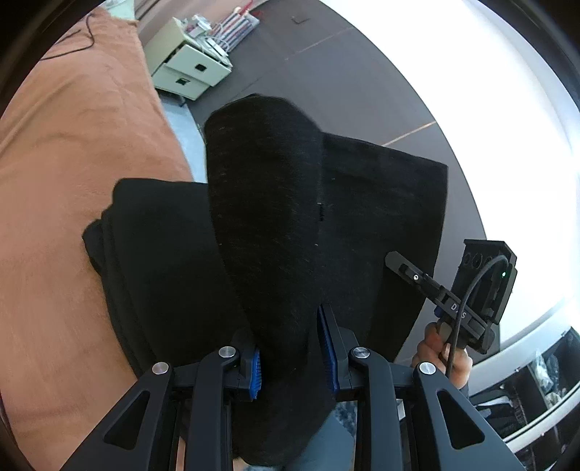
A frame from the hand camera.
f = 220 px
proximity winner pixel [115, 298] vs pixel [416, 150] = pixel [115, 298]
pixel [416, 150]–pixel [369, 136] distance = 0.23 meters
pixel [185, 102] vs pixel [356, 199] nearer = pixel [356, 199]
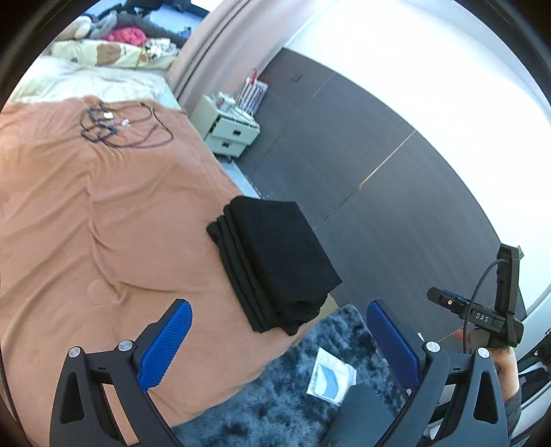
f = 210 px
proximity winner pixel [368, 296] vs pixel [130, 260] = pixel [130, 260]
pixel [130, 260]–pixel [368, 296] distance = 1.27 meters
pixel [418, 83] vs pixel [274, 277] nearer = pixel [274, 277]
